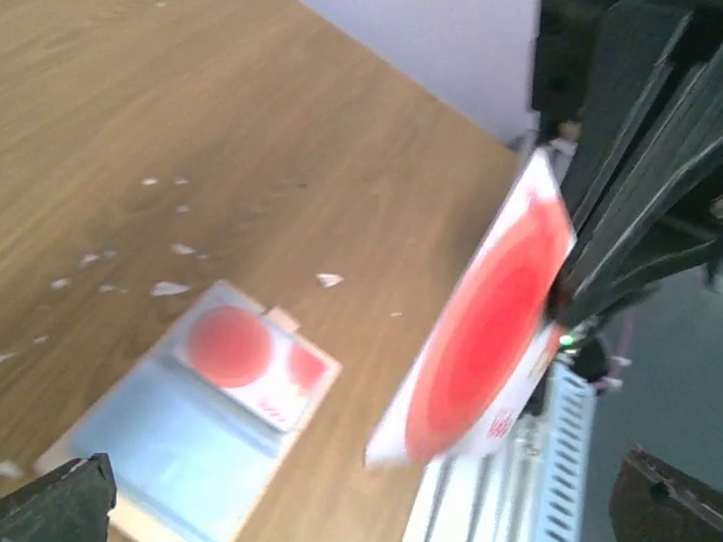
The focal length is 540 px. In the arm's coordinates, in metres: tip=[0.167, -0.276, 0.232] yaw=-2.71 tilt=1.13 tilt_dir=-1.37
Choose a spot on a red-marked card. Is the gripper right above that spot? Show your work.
Red-marked card: at (489, 348)
Where the gripper would land: (359, 488)
Offset right in the image ≈ 0.018 m
Offset up in the image ≈ 0.022 m
Image right, in the arm's axes = (cos(yaw), sin(yaw)) = (cos(-2.71), sin(-2.71)) = (-0.908, -0.418)
Image up, in the arm's axes = (-sin(yaw), cos(yaw)) = (0.418, -0.908)
Move = offset right * image right + offset up * image up = 0.018 * (-0.908, -0.418) + 0.022 * (0.418, -0.908) = (-0.007, -0.028) m
Target = tip + move = (0.167, -0.276) + (-0.007, -0.028) = (0.160, -0.304) m
Distance to move = sqrt((-0.007)^2 + (-0.028)^2) = 0.029 m
Lined up (within 0.02 m)? 0.029 >= 0.02, so no
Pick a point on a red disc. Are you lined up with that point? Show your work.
Red disc: at (227, 341)
Where the gripper would land: (359, 488)
Offset right in the image ≈ 0.010 m, ignoring height (the point only appears left of the landing spot because of the viewpoint)
Offset up in the image ≈ 0.150 m
Image right, in the arm's axes = (cos(yaw), sin(yaw)) = (cos(-2.71), sin(-2.71)) = (-0.908, -0.418)
Image up, in the arm's axes = (-sin(yaw), cos(yaw)) = (0.418, -0.908)
Move = offset right * image right + offset up * image up = 0.010 * (-0.908, -0.418) + 0.150 * (0.418, -0.908) = (0.054, -0.140) m
Target = tip + move = (0.167, -0.276) + (0.054, -0.140) = (0.221, -0.416) m
Distance to move = sqrt(0.054^2 + (-0.140)^2) = 0.150 m
Lined up (within 0.02 m)? 0.150 >= 0.02, so no
